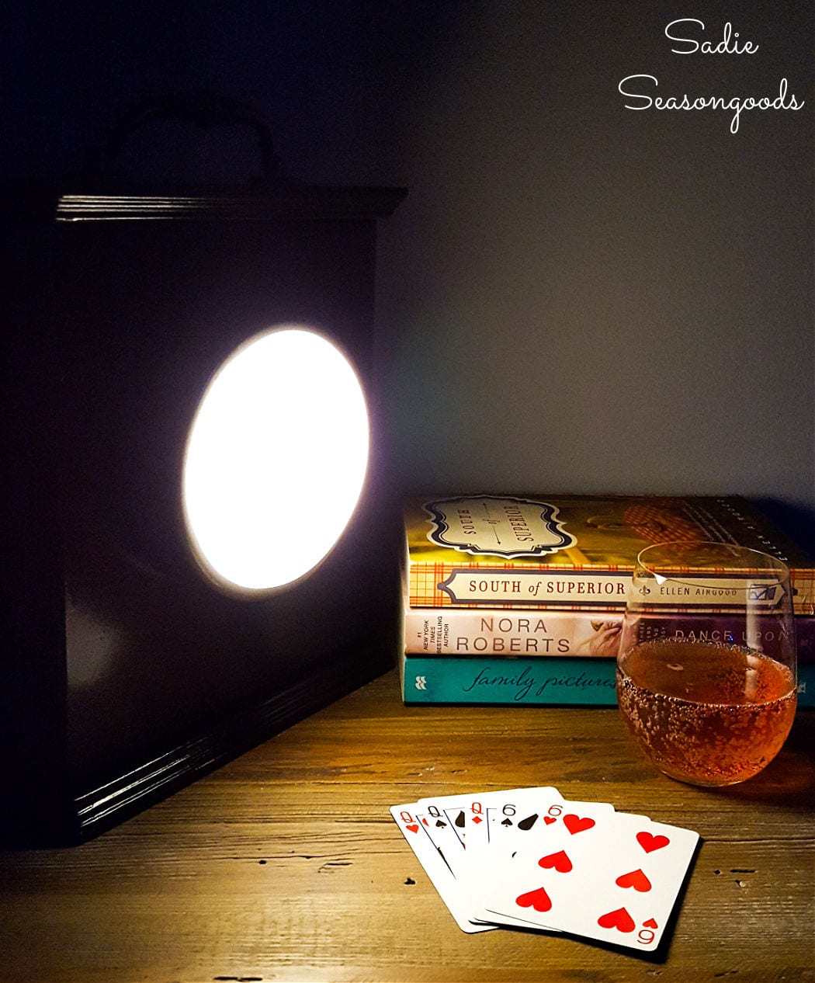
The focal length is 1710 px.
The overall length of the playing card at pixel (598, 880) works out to 9 cm.
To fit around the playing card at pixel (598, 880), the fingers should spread 5 cm.
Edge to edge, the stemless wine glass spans 8 cm.
